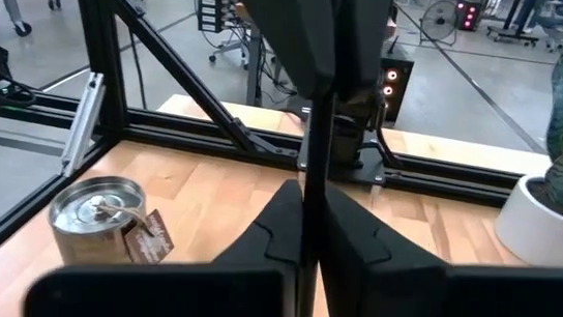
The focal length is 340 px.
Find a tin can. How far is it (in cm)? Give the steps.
Position in the image: (92, 222)
Edge pixels: (50, 221), (136, 219)
Size in pixels = sqrt((136 - 50)**2 + (221 - 219)**2) = 86 px
Physical size ~ 6.7 cm
Distance = focal length * physical size / size in pixels = 340 * 6.7 / 86 = 26.5 cm
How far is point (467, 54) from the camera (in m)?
4.520
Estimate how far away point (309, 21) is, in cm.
7.6
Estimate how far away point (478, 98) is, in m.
3.167
